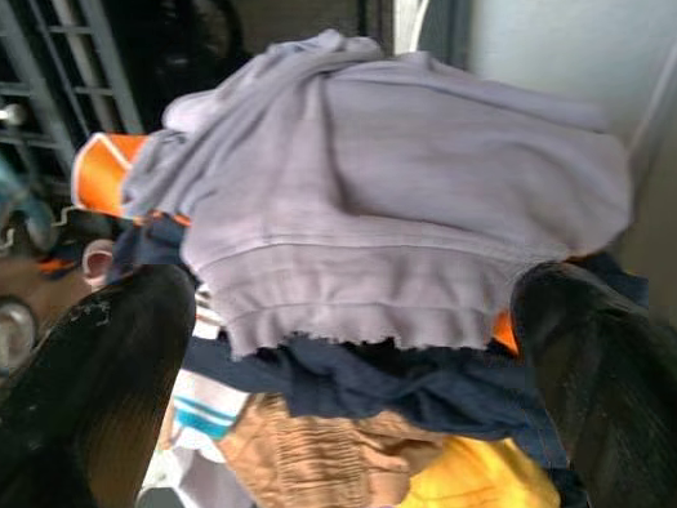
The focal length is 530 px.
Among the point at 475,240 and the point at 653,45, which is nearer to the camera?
the point at 475,240

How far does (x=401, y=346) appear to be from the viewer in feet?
0.883

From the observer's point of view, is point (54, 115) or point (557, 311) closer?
point (557, 311)

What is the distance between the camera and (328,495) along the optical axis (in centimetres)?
27.1

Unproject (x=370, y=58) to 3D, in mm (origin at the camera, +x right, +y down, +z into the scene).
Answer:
(22, -133, 361)

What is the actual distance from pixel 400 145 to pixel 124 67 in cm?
106.3

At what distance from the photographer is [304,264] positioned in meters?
0.271

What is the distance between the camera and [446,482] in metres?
0.301

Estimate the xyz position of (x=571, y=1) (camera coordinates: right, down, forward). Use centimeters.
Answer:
(38.1, -41.2, 87.3)

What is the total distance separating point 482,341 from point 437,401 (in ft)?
0.139

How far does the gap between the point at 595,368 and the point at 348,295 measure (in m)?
0.194

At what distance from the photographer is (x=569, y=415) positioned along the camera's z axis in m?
0.083

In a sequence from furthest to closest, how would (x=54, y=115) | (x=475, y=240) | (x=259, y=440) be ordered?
(x=54, y=115) → (x=259, y=440) → (x=475, y=240)

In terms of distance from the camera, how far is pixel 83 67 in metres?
1.183

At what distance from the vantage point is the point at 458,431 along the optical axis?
0.935 feet

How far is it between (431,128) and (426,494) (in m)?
0.208

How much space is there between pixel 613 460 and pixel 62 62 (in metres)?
1.378

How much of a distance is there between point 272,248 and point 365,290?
0.054 m

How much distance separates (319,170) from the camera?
274 millimetres

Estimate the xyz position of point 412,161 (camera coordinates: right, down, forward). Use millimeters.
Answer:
(37, -47, 269)

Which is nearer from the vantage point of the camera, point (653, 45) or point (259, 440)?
point (259, 440)

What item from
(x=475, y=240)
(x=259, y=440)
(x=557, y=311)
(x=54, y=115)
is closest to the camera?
(x=557, y=311)

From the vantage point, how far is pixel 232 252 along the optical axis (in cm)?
28.3
